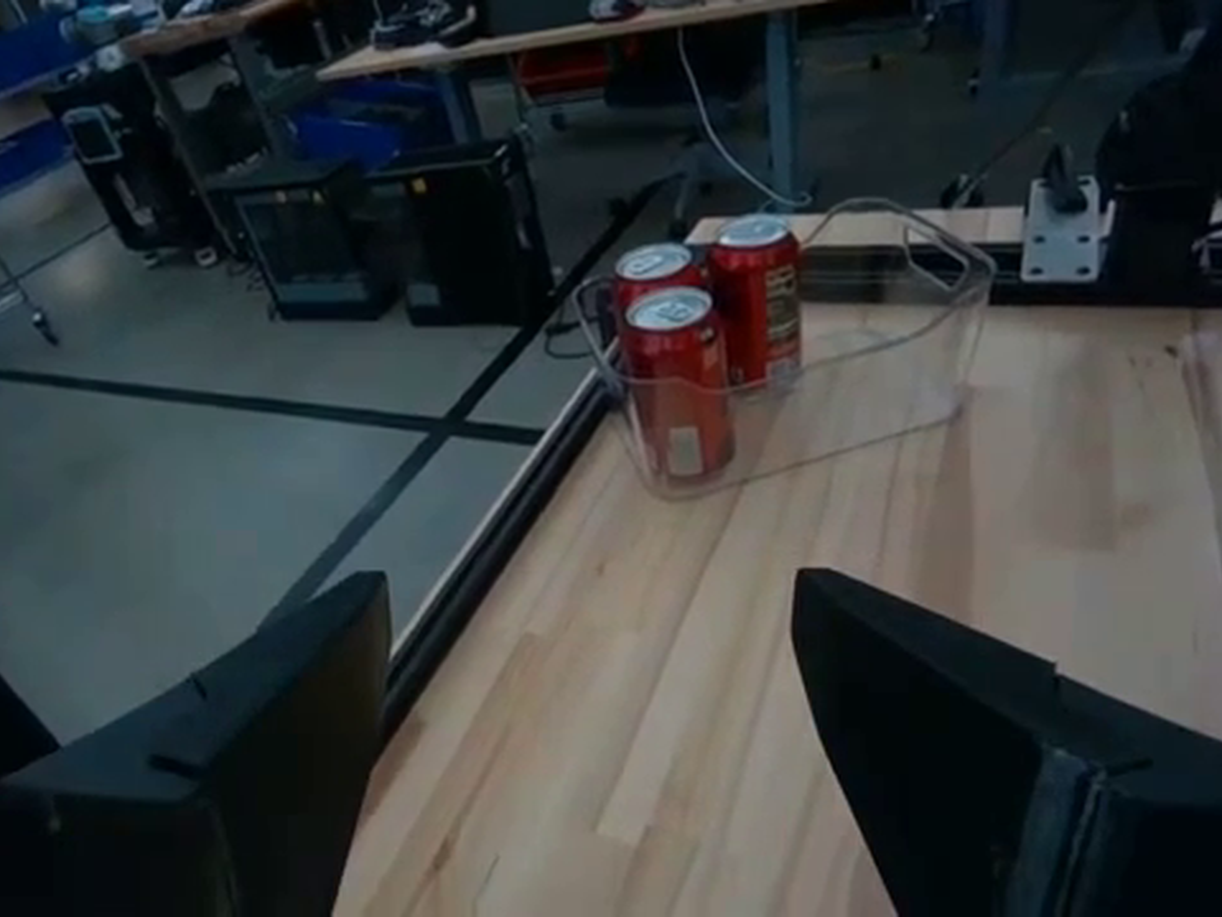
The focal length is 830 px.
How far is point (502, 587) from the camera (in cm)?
55.3
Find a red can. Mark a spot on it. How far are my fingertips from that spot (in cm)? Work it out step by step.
Where the fingertips would meet: at (584, 610), depth ≈ 11.0 cm
Red can: at (673, 340), depth ≈ 51.2 cm
Forward = object depth - fingertip depth = 51.2 - 11.0 = 40.2 cm
Right of the fingertips ≈ 9.3 cm
Down from the fingertips ≈ -9.7 cm
Total distance = sqrt(forward^2 + right^2 + down^2) = sqrt(40.2^2 + 9.3^2 + (-9.7)^2) = 42.4 cm
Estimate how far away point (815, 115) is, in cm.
346.6
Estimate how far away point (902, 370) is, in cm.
53.7
